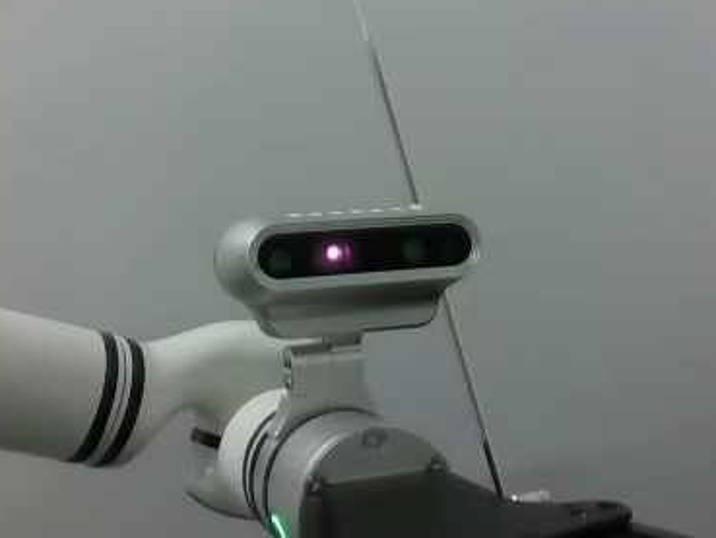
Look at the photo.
### Is the point at 359,247 further away from the camera than the point at 528,274?
No

### I need the actual distance from the point at 359,247 to the point at 528,274, not the on-screen one.
34.9 cm

### What is the depth value of the point at 666,298?
73.3 cm

### Looking at this photo, what's the depth of the point at 707,354?
73.5 cm

